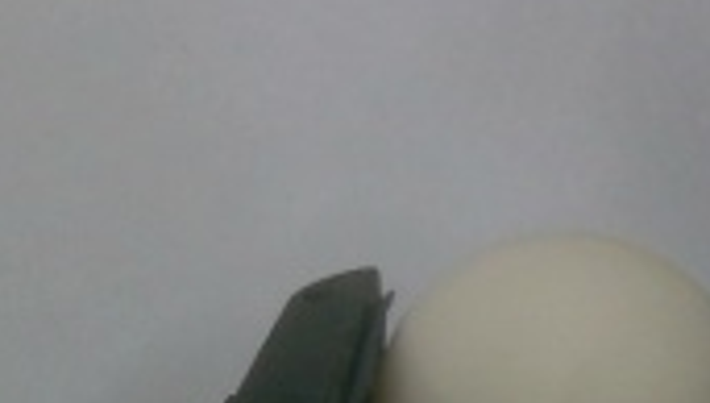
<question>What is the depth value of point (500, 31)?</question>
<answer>~18.2 cm.</answer>
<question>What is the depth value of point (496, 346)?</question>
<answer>~7.2 cm.</answer>
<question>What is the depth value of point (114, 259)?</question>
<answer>~14.5 cm.</answer>
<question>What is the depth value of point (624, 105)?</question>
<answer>~17.2 cm.</answer>
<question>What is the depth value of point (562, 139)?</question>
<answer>~16.6 cm.</answer>
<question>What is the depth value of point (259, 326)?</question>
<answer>~13.9 cm.</answer>
